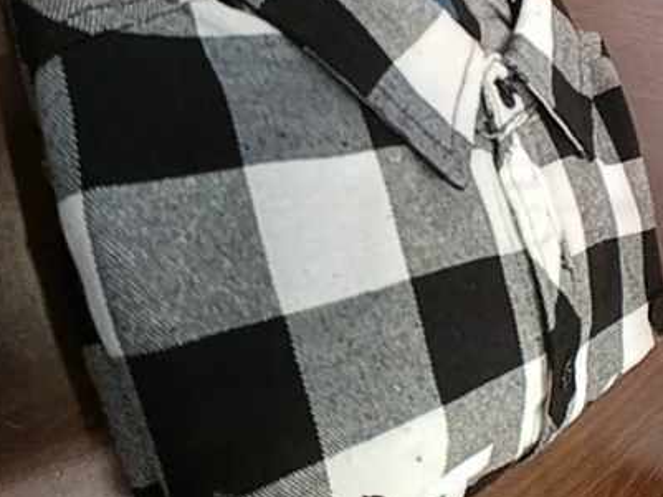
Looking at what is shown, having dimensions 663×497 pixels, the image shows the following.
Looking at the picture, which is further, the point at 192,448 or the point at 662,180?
the point at 662,180

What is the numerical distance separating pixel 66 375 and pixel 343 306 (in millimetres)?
76

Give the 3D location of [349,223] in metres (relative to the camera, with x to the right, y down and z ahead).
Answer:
(0.004, -0.006, 0.134)

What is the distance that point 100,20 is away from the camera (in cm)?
10.9

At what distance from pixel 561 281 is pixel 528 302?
2.1 centimetres

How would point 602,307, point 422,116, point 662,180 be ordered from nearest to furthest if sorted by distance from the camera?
point 422,116
point 602,307
point 662,180

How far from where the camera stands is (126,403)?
4.16 inches

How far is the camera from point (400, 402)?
0.14 m

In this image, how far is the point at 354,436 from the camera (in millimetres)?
127

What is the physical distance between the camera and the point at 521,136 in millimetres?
183

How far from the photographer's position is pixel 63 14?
0.10m

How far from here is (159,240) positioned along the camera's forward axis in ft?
0.36

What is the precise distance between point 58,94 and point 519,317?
0.14 metres

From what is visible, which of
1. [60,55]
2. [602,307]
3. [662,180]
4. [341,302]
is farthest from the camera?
[662,180]

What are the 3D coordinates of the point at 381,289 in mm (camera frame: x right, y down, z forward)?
(12, 10, 137)

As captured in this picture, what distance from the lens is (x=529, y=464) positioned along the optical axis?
0.24 metres

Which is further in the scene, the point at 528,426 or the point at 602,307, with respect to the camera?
the point at 602,307

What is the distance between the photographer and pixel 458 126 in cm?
15.7

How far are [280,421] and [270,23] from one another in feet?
0.32

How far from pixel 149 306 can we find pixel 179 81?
0.05 metres

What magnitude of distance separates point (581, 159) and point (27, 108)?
198 mm

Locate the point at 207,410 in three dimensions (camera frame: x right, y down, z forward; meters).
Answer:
(-0.025, 0.034, 0.110)
